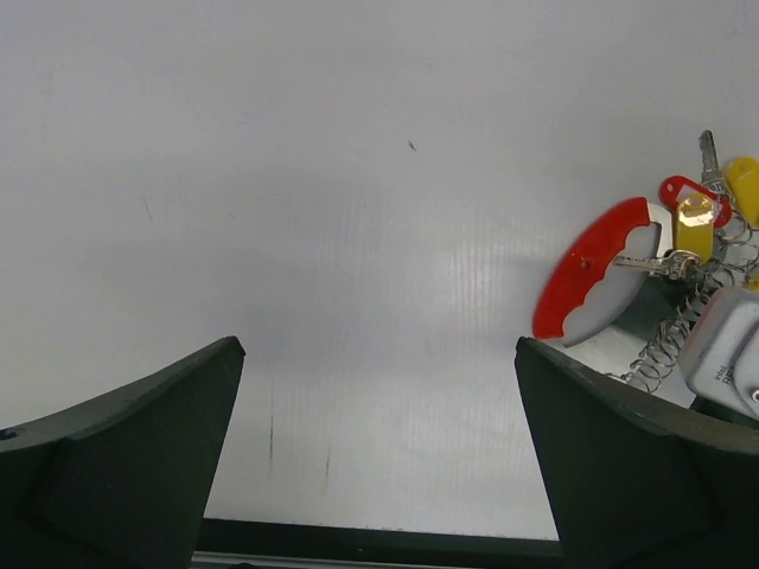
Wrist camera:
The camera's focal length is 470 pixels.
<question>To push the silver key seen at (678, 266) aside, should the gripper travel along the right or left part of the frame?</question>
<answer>right</answer>
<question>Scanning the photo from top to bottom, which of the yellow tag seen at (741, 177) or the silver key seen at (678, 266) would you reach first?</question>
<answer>the yellow tag</answer>
